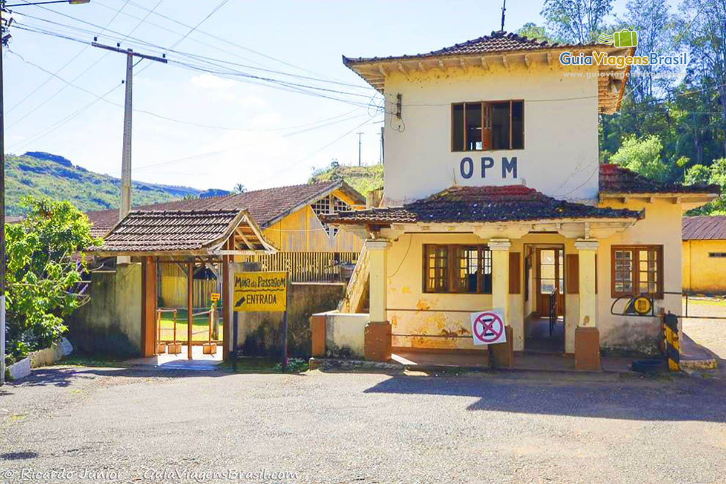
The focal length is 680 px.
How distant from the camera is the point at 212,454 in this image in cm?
725

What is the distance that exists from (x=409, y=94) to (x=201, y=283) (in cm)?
1507

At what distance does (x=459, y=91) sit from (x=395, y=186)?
247 cm

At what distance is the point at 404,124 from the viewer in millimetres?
14984

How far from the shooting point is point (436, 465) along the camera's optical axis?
688 cm

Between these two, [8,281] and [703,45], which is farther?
[703,45]

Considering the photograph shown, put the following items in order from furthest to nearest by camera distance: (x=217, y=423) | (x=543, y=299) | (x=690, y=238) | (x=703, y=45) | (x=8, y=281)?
(x=703, y=45)
(x=690, y=238)
(x=543, y=299)
(x=8, y=281)
(x=217, y=423)

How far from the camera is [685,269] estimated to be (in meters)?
31.2

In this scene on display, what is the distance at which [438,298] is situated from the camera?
15.1 m

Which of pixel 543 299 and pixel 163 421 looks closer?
pixel 163 421

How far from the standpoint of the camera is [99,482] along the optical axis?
6.38 metres

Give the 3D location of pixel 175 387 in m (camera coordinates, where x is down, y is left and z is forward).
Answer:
(2.53, 3.25, 11.77)

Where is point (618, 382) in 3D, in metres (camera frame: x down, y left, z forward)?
(2.41, -4.38, 11.64)

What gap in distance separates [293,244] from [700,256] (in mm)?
18630

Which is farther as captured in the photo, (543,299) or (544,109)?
(543,299)

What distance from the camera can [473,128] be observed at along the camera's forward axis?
48.9 ft

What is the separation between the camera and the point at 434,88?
14789mm

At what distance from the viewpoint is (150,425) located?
28.5 feet

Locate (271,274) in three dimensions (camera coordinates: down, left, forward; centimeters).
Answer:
(66, 185, 1380)

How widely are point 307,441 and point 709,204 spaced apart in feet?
131

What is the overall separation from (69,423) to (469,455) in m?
5.31

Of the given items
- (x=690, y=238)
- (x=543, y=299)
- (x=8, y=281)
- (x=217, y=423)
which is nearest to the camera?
(x=217, y=423)

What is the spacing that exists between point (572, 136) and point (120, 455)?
35.2 feet
